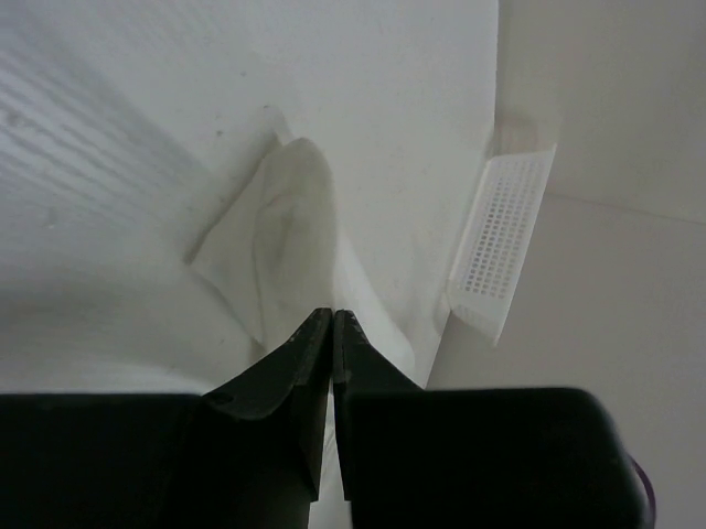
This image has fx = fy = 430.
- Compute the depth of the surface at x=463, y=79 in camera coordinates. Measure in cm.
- 45.3 centimetres
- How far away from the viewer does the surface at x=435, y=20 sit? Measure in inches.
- 12.7 inches
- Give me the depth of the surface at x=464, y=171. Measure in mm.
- 604 millimetres
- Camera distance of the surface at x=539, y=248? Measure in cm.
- 91.9 centimetres
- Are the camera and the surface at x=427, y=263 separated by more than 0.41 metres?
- Yep
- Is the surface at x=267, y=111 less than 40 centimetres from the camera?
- Yep
